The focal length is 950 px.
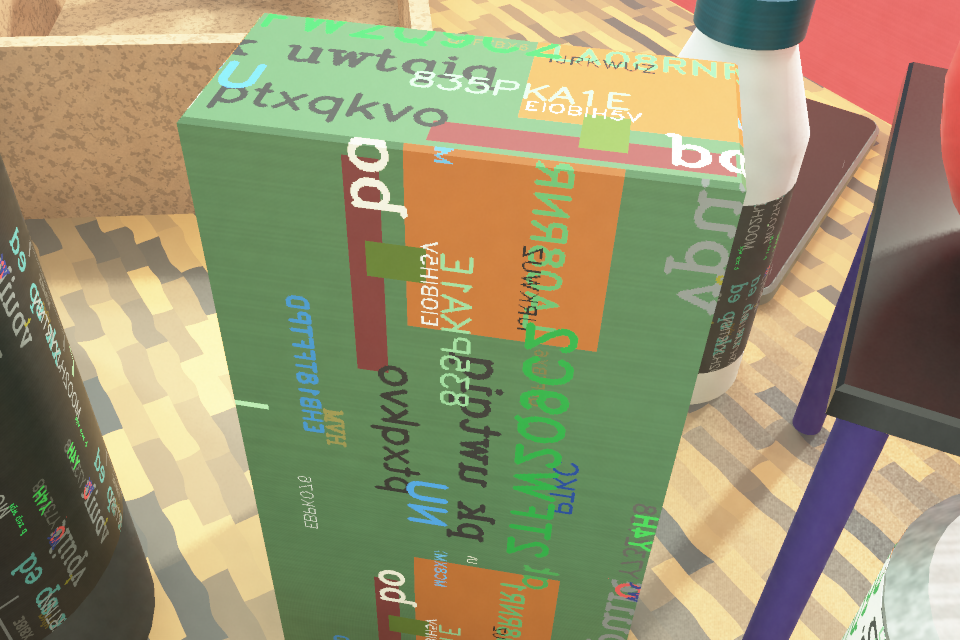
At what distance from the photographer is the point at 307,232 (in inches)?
6.10

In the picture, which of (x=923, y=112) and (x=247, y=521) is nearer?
(x=923, y=112)

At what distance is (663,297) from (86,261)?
0.927ft

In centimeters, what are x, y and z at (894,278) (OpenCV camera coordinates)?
(7.8, -0.8, 17.7)

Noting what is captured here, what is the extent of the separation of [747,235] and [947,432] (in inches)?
5.05

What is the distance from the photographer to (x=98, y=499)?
21.5 centimetres

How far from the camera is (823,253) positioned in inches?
15.18

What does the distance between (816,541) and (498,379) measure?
7.7 cm

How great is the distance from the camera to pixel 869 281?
17.6 cm

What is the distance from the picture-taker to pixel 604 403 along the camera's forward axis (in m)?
0.170

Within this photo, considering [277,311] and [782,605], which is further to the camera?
[782,605]

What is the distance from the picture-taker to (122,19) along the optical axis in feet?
1.689

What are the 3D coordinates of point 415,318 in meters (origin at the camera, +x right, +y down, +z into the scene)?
(-0.011, 0.000, 0.164)

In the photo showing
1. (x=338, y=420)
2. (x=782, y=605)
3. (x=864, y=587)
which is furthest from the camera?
(x=864, y=587)

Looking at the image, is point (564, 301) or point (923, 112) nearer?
point (564, 301)

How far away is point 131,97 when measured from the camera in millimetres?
354

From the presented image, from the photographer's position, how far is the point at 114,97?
35.4 centimetres

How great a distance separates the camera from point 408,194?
0.480 ft

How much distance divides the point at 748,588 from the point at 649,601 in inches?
1.15

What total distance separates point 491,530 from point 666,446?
47 millimetres

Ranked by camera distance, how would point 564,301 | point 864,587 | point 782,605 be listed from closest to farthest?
1. point 564,301
2. point 782,605
3. point 864,587

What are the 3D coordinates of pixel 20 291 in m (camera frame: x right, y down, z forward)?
(-0.084, -0.005, 0.174)

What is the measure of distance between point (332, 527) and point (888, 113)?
798mm
